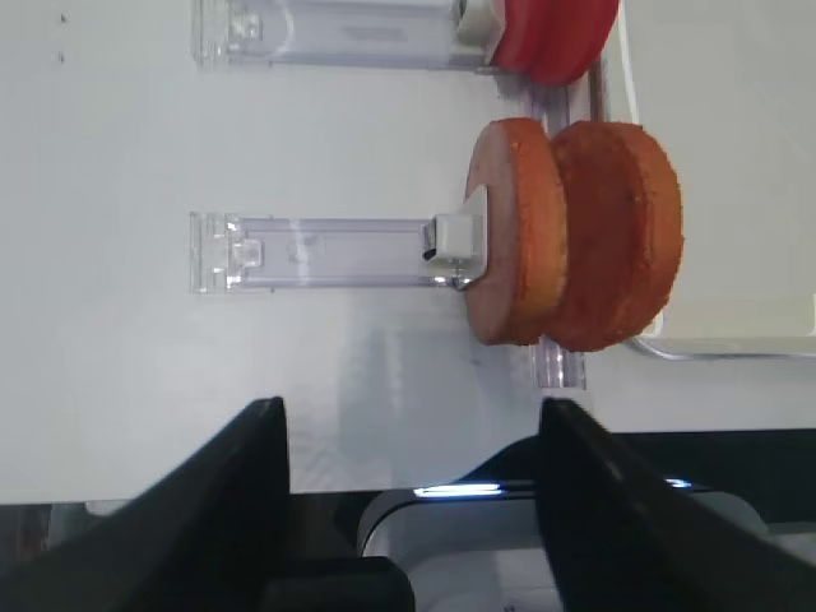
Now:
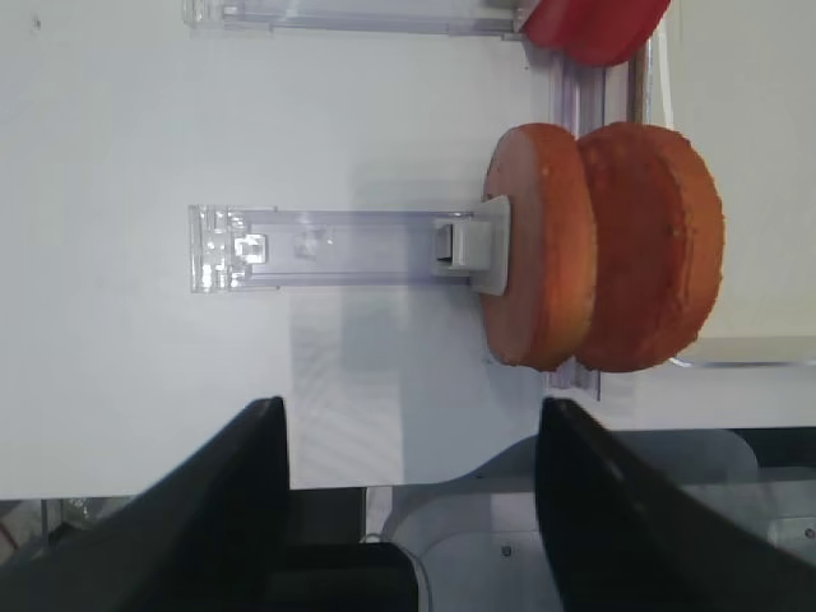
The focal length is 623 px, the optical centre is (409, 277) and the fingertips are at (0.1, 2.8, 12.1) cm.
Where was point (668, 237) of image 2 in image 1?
[630, 203]
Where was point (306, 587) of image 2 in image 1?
[301, 596]
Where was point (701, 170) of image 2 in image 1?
[654, 145]
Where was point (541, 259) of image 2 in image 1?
[515, 220]
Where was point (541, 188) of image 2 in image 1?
[512, 163]
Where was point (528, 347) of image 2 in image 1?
[508, 312]
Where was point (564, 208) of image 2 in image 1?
[534, 173]
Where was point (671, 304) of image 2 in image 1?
[639, 263]
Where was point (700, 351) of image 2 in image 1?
[678, 344]
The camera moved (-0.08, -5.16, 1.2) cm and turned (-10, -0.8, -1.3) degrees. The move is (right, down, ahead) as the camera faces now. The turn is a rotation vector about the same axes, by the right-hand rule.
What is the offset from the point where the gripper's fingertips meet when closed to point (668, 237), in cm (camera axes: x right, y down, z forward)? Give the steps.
Same point in image 1: (630, 203)
Lens distortion: small
Without the rotation = (630, 203) rotated by (10, 0.8, 1.3) degrees = (651, 94)
Disparity in y = 94 − 237 = -143 px
Pixels from centre = 94 − 277 = -183 px
Depth = (focal length × move down − pixels from centre × move ahead) / disparity = (623 × (-5.16) − (-183) × 1.2) / (-143) = (-3214.68 − (-219.6)) / (-143) = -2995.08 / (-143) = 20.9 cm
Right of the camera = (x − centre x) × depth / focal length = (668 − 409) × 20.9 / 623 = 8.7 cm
Down from the camera = (y − centre y) × depth / focal length = (237 − 277) × 20.9 / 623 = -1.3 cm
Offset = (right, down, depth) − fingertips = (8.7, -1.3, 20.9) − (0.1, 2.8, 12.1) = (8.6, -4.1, 8.8) cm
Between the fingers? no
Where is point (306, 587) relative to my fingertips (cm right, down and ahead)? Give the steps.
Same point in image 1: (301, 596)
Lens distortion: small
Without the rotation = (301, 596) rotated by (10, 0.8, 1.3) degrees = (311, 466)
Disparity in y = 466 − 587 = -121 px
Pixels from centre = 466 − 277 = 189 px
Depth = (focal length × move down − pixels from centre × move ahead) / disparity = (623 × (-5.16) − 189 × 1.2) / (-121) = (-3214.68 − 226.8) / (-121) = -3441.48 / (-121) = 28.4 cm
Right of the camera ≈ -4.6 cm
Down from the camera ≈ 14.0 cm
Offset = (right, down, depth) − fingertips = (-4.6, 14.0, 28.4) − (0.1, 2.8, 12.1) = (-4.7, 11.2, 16.3) cm
Between the fingers? no
